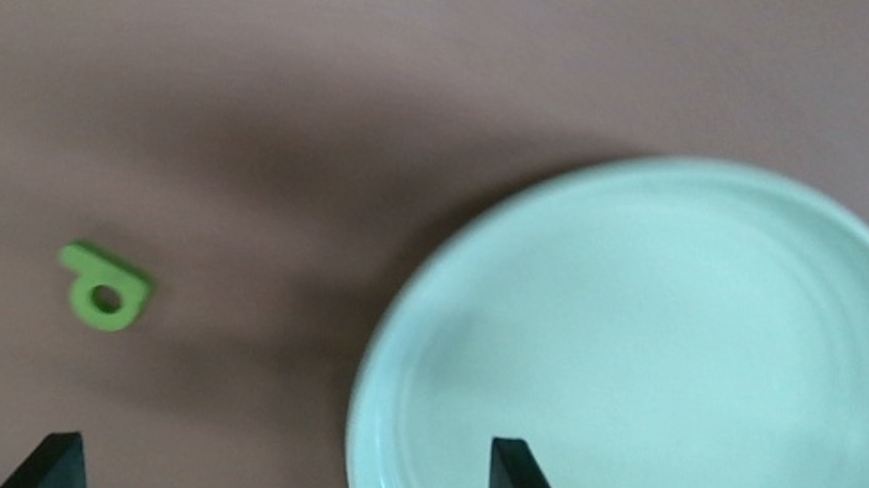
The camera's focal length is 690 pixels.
Input: Suppose the lens faces north horizontally: is the green plate near (654, 346) more to the west or east of the image centre?
Output: east
Input: Suppose someone pokes the olive-green b-shaped letter near (104, 285) so it slides left in the picture; does it go away from the centre or toward the centre of the frame?
Output: away from the centre
Input: Should the operator aim the camera further left or right to push the green plate near (654, 346) out of the frame sooner?
Output: left
